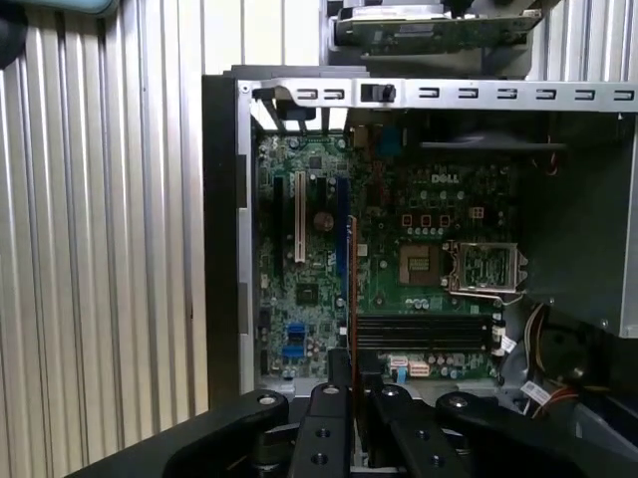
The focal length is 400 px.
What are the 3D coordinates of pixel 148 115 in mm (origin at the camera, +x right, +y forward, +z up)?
(-171, 391, 128)

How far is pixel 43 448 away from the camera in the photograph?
0.427 m

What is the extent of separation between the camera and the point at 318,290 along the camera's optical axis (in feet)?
1.282

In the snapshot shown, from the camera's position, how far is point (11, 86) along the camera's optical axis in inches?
15.35

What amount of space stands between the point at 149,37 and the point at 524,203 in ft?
1.304

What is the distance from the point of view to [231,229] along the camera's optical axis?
0.754 feet

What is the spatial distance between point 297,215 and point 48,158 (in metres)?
0.264

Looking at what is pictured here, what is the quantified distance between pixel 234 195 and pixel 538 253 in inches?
10.66

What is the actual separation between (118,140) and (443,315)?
0.369 metres

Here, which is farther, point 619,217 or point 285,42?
point 285,42

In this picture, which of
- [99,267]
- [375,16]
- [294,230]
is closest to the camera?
[375,16]

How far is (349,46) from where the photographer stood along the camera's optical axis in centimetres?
34.4

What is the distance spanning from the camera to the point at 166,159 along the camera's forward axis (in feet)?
1.292

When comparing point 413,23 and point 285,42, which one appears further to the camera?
point 285,42

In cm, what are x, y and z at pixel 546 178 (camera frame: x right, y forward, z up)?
(19.3, 33.3, 5.5)

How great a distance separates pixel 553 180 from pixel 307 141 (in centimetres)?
21.7

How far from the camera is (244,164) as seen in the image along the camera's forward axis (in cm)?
23.1

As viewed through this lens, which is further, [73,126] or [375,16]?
[73,126]

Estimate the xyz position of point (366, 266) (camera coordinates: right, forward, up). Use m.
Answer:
(0.046, 0.389, -0.023)

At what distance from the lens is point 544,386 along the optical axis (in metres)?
0.384

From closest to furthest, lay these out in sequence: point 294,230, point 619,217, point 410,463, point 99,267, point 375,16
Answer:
point 410,463
point 619,217
point 375,16
point 294,230
point 99,267

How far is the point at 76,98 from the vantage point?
38.9cm

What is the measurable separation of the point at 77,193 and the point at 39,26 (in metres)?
0.167
